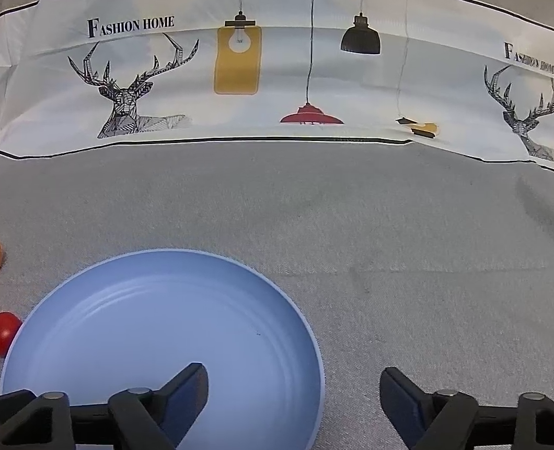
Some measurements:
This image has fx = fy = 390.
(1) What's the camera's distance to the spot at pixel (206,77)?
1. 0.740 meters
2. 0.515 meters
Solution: 2
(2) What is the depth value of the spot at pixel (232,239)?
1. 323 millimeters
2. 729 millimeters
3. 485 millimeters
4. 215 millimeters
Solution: 1
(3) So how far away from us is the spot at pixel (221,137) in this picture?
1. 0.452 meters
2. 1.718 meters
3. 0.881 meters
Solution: 1
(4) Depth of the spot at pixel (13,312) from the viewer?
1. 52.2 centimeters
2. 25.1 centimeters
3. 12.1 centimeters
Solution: 2
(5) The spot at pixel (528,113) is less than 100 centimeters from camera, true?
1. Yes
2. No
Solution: 1
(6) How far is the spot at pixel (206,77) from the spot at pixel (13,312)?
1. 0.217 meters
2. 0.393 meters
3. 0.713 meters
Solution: 2
